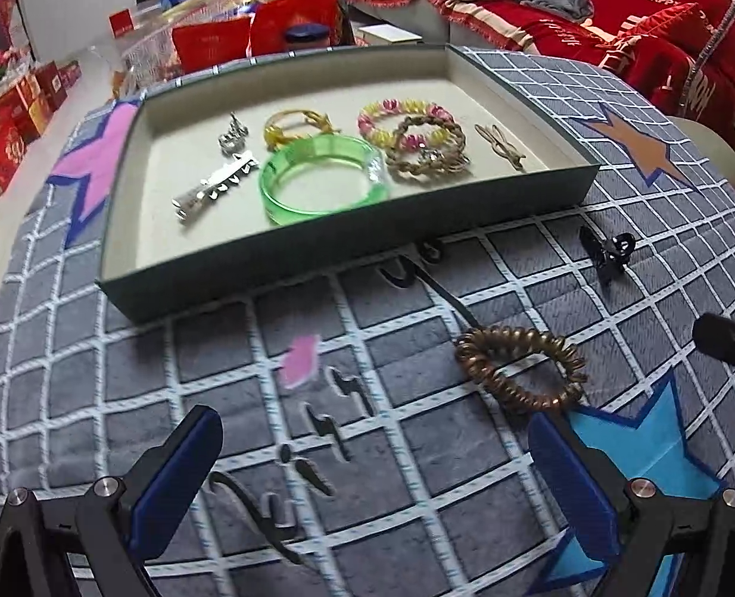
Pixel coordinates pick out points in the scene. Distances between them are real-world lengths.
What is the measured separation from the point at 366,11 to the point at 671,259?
2375mm

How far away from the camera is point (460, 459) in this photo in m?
0.132

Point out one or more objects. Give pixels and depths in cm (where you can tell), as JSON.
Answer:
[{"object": "coiled hair tie", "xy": [519, 367]}, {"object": "tray", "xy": [346, 248], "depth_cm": 17.5}]

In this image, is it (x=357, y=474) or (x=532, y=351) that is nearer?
(x=357, y=474)

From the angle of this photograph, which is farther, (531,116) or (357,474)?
(531,116)

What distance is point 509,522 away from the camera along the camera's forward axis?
11.7 cm

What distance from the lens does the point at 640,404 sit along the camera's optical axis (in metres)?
0.142

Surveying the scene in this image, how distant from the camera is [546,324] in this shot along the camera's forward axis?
0.166 meters

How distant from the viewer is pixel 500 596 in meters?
0.100

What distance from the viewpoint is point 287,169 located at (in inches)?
8.49

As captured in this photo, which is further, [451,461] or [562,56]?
[562,56]

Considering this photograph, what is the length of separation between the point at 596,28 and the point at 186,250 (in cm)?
169.8

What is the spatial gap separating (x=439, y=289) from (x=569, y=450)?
10.7 cm

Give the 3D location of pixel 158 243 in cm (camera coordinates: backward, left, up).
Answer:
(-18.8, 12.2, 3.3)

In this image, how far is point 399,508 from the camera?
4.78 inches

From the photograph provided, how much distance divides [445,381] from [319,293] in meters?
0.071

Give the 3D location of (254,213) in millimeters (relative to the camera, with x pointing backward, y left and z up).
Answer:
(-199, 64, 49)

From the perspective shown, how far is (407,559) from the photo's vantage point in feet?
0.362
